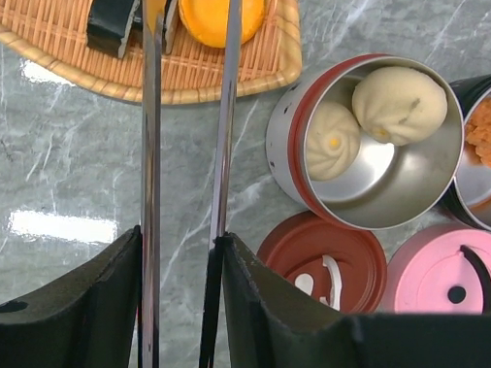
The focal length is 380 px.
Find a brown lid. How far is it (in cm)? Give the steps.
Pixel: (294, 249)
Endpoints: (271, 231), (384, 285)
Span in pixels = sqrt((384 - 271)^2 + (285 - 231)^2) = 125 px
Physical span ≈ 10.9 cm
Distance from the camera = focal length * physical span / span in pixels = 380 * 10.9 / 125 = 33.1 cm
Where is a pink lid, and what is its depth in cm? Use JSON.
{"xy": [452, 268], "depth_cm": 33.2}
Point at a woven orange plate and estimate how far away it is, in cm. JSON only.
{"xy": [31, 2], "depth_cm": 25.0}
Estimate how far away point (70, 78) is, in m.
0.256
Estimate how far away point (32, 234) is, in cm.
29.9
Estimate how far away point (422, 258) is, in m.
0.324
